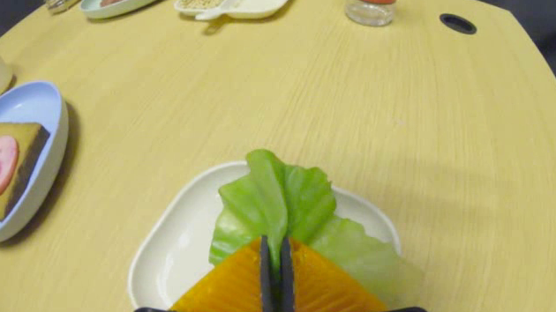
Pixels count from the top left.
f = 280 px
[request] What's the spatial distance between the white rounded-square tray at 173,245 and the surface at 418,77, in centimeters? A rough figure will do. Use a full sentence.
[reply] The segment joining the white rounded-square tray at 173,245 and the surface at 418,77 has a length of 25 cm.
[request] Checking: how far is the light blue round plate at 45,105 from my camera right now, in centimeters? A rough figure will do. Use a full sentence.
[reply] The camera is separated from the light blue round plate at 45,105 by 23 cm.
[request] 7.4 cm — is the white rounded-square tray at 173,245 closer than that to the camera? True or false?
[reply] False
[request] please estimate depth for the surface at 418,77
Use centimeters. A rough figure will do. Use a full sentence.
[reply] The surface at 418,77 appears at a camera distance of 23 cm.
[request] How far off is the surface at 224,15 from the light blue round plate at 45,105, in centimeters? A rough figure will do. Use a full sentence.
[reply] Measured in 3D, the distance from the light blue round plate at 45,105 to the surface at 224,15 is 27 cm.
